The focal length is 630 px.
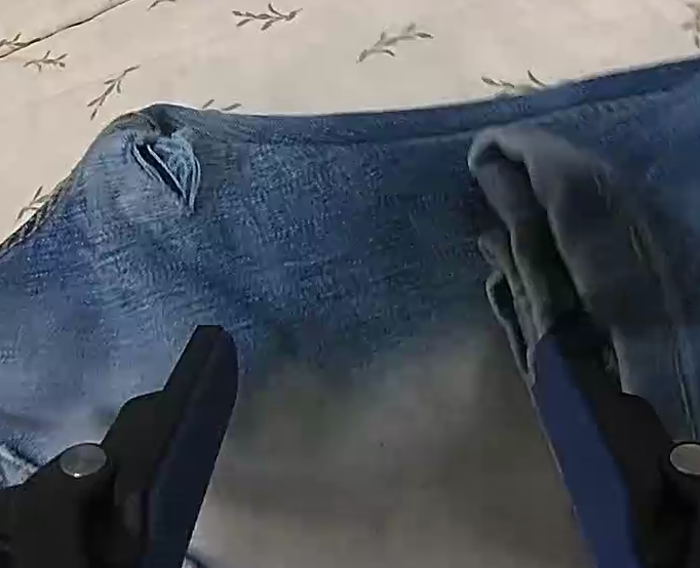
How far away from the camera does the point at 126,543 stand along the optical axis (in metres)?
0.077

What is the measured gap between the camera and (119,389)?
0.500 feet

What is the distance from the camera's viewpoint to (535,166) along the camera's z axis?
5.46 inches

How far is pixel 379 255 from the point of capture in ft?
0.526

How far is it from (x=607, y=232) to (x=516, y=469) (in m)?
0.059

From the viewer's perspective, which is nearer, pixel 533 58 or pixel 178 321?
pixel 178 321

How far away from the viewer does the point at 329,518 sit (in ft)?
0.468

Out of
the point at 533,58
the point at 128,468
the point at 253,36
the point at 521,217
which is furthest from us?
the point at 253,36

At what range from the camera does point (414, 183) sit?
163 millimetres

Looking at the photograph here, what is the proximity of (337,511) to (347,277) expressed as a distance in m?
0.058

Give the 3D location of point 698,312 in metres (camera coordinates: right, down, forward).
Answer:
(0.076, 0.009, 0.124)

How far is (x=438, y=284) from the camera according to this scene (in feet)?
0.519

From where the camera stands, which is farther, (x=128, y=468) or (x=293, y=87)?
(x=293, y=87)

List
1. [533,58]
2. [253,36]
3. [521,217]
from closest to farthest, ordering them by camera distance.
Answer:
[521,217] < [533,58] < [253,36]

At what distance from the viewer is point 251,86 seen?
0.697 ft

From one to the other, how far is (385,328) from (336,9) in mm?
130

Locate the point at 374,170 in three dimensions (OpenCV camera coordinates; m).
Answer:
(0.006, -0.030, 0.164)

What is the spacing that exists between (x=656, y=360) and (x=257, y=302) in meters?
0.096

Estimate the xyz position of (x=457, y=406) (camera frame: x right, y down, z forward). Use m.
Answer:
(0.025, 0.030, 0.150)

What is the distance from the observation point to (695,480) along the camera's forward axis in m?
0.070

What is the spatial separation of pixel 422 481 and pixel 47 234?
0.123 meters

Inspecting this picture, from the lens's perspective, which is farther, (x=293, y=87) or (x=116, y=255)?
(x=293, y=87)

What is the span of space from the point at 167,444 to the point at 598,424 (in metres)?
0.064
